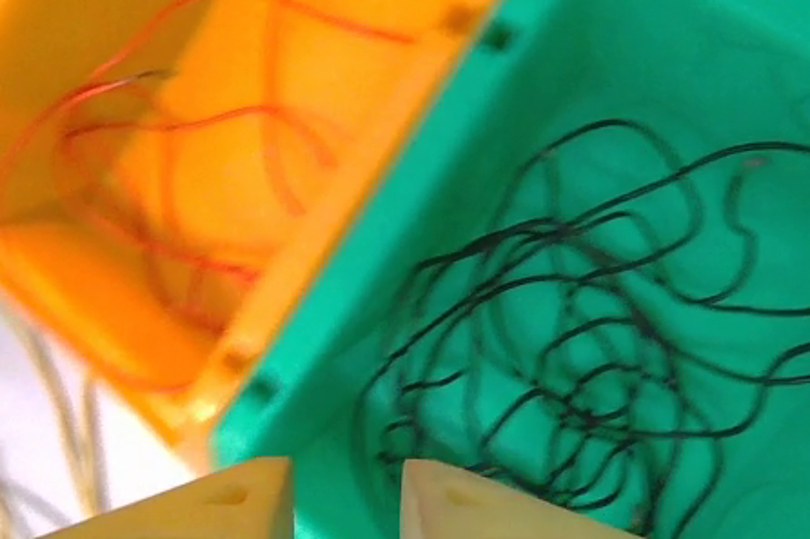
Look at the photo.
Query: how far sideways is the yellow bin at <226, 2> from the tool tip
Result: Left: 4.2 cm.
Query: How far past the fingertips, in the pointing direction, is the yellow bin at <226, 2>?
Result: 18.7 cm.
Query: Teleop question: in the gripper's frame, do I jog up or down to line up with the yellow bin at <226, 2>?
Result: Up.
